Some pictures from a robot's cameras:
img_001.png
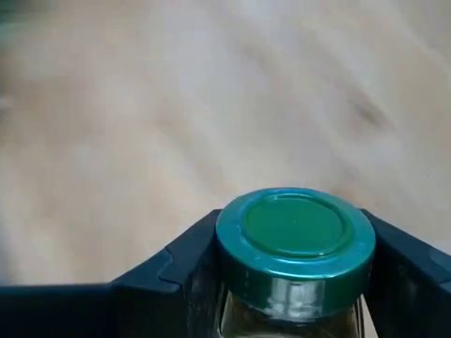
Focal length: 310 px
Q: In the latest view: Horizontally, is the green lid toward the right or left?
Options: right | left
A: right
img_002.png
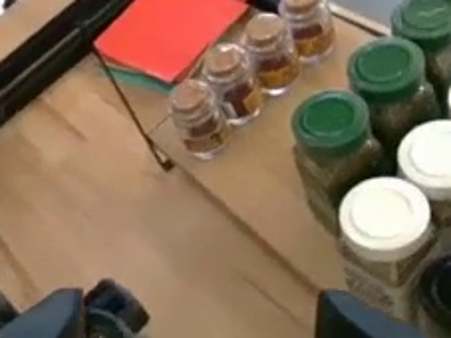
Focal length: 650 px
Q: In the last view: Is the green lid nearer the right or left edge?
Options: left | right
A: right
